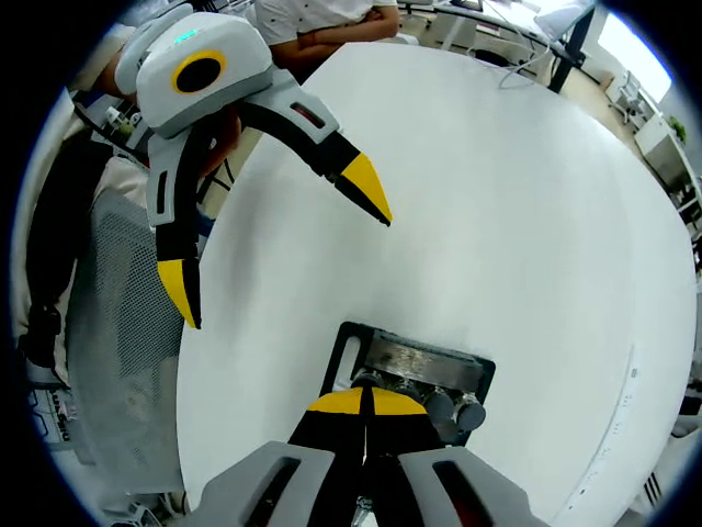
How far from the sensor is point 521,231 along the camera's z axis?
0.184 meters

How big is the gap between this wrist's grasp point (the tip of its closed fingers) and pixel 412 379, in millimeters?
29

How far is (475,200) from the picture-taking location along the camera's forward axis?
0.639 ft

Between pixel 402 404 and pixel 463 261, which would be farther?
pixel 463 261

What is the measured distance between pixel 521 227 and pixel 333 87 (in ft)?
1.006

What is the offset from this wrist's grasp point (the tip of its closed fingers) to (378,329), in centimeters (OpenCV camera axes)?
(1.0, -2.0, 5.3)

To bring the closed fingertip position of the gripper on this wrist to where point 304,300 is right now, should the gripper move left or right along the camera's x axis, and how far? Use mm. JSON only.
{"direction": "left", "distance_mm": 53}

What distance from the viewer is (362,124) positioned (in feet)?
0.746

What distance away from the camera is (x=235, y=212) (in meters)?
0.222

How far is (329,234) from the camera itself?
20.3 cm

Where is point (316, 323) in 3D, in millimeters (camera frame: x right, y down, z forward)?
(-37, 39, 189)

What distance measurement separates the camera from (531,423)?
5.75 inches

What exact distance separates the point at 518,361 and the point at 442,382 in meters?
0.093

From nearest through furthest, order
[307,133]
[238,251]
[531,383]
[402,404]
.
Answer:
1. [402,404]
2. [307,133]
3. [531,383]
4. [238,251]

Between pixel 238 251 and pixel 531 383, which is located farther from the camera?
pixel 238 251

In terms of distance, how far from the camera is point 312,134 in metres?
0.119

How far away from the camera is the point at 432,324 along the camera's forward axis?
0.585ft

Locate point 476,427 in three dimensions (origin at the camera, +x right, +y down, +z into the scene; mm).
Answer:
(70, 91, 107)

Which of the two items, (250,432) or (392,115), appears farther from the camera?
(392,115)

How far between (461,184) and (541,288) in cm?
12.7

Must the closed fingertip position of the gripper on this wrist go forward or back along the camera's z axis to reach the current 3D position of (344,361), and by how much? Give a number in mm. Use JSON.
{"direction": "forward", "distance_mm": 53}

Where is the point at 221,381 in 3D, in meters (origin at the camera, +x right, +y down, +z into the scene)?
(-0.143, 0.106, 0.188)

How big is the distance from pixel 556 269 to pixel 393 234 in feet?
0.566

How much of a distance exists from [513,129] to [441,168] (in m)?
0.147

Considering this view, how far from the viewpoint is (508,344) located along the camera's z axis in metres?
0.167

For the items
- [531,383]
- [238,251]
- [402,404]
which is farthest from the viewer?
[238,251]
